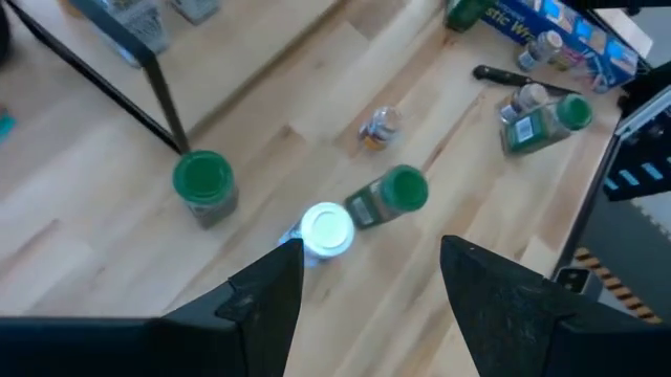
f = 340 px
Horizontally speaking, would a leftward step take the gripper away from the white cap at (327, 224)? No
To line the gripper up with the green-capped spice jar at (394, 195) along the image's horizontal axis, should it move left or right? right
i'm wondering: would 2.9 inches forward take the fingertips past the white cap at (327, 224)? No
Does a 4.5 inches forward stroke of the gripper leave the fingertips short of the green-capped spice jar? Yes
